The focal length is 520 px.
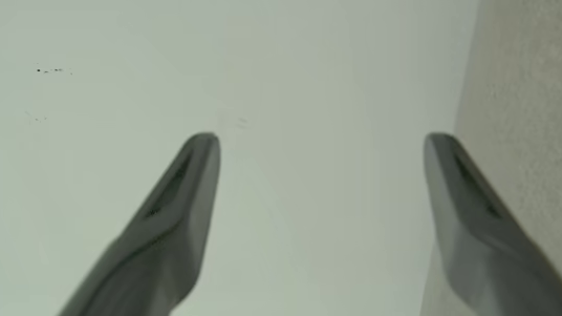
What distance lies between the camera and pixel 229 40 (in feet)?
2.152

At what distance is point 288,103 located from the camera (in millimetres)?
714

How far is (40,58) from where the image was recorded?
68.5cm

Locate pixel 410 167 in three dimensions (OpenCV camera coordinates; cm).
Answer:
(19.8, 1.3, 77.8)

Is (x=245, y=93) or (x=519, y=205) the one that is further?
(x=245, y=93)

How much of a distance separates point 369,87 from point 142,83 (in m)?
0.310

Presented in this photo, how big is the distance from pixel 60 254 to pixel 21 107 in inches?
12.15

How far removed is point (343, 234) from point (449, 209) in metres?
0.810

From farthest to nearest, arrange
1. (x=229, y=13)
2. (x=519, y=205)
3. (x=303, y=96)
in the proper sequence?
(x=303, y=96) → (x=229, y=13) → (x=519, y=205)

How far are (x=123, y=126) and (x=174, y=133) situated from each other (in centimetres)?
7.4

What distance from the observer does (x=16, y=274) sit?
3.192 ft

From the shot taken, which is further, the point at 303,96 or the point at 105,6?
the point at 303,96

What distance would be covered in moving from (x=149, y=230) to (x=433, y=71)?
2.082 feet

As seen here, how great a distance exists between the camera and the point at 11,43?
67.3cm

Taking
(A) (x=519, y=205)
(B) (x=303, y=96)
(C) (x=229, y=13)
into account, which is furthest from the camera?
(B) (x=303, y=96)

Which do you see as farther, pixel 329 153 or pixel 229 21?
pixel 329 153

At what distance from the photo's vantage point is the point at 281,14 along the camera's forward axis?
627 millimetres

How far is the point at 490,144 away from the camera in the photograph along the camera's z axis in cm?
35.9

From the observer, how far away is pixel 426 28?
2.055 ft

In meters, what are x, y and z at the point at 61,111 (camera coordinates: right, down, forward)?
(-0.308, -0.067, 0.738)

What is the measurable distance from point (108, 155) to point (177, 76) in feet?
0.605

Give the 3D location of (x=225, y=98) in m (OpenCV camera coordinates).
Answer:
(-0.076, -0.085, 0.716)

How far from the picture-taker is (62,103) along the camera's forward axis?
72.9 cm
